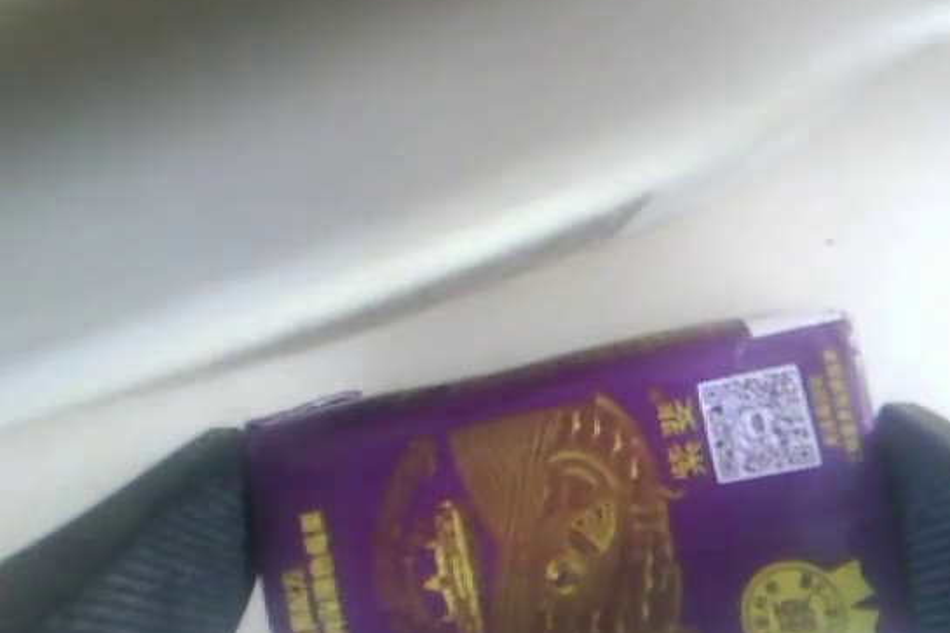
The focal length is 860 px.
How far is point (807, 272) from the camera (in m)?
0.15
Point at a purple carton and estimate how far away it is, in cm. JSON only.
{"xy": [640, 529], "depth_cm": 9.2}
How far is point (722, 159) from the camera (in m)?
0.16
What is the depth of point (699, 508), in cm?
10.3
